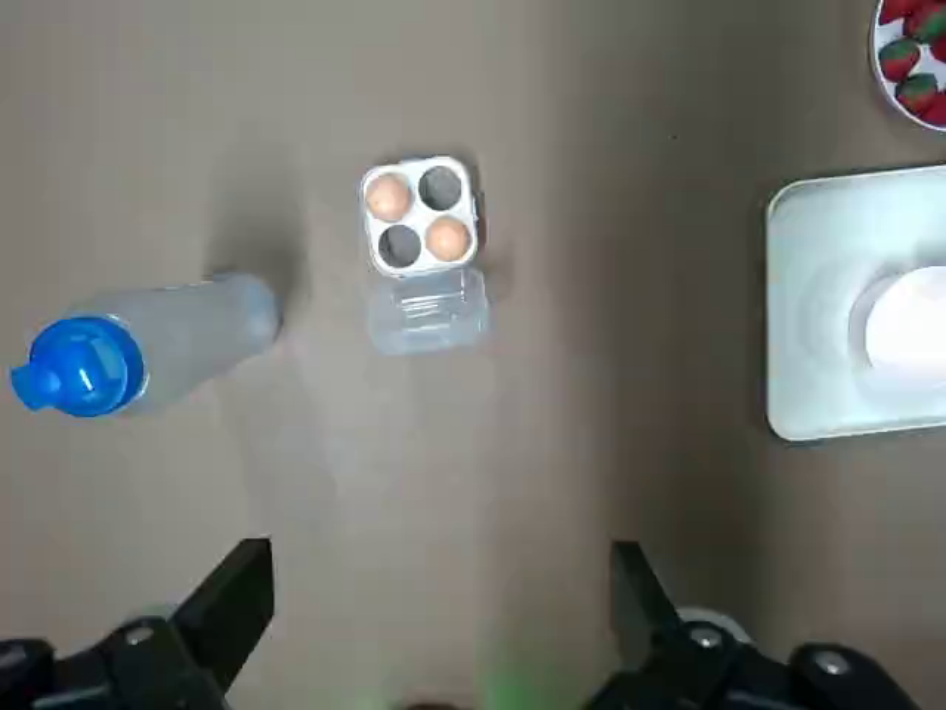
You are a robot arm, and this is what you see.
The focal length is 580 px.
If sunlight bounced off a mirror at the brown egg at column 448, row 235 and landed on the bottle at column 129, row 351, which way in the frame would the reflected light travel, right or left? Answer: left
After turning the image 90 degrees clockwise, is the brown egg at column 448, row 235 above or below the bottle at column 129, row 351? Answer: below
If a background remover erased everything farther away than the nearer of the bottle at column 129, row 351 and the brown egg at column 448, row 235, would the bottle at column 129, row 351 survive? Answer: yes
